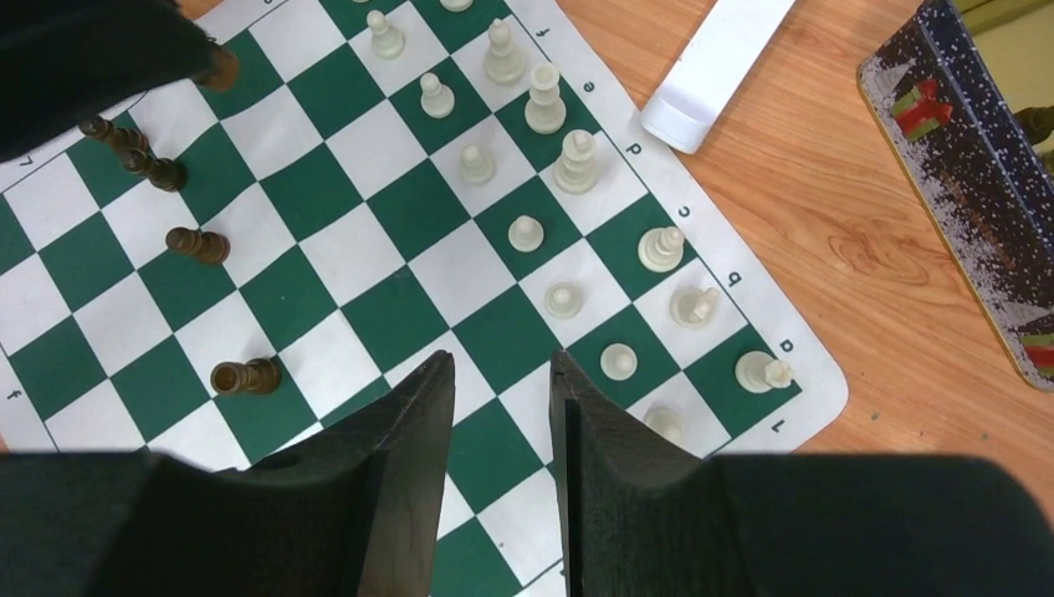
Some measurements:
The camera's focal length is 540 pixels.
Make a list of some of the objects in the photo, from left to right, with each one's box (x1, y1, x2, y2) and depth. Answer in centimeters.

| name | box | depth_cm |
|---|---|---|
| green white chess board | [0, 0, 848, 597] | 25.4 |
| brown chess piece | [118, 148, 188, 192] | 25.0 |
| brown chess piece | [165, 226, 230, 265] | 24.3 |
| brown chess piece | [194, 45, 240, 92] | 18.1 |
| brown chess piece | [210, 358, 282, 396] | 23.2 |
| white chess piece | [367, 10, 405, 60] | 25.5 |
| white chess piece | [420, 72, 455, 118] | 25.0 |
| white chess piece | [460, 144, 496, 185] | 23.8 |
| white chess piece | [485, 19, 526, 86] | 24.5 |
| white chess piece | [508, 215, 544, 252] | 23.0 |
| white chess piece | [525, 63, 567, 134] | 24.4 |
| white chess piece | [544, 282, 583, 320] | 22.3 |
| white chess piece | [553, 129, 598, 194] | 22.3 |
| white chess piece | [600, 343, 638, 381] | 23.3 |
| white chess piece | [638, 226, 685, 272] | 22.6 |
| white chess piece | [670, 287, 721, 328] | 22.8 |
| white chess piece | [735, 351, 794, 394] | 22.7 |

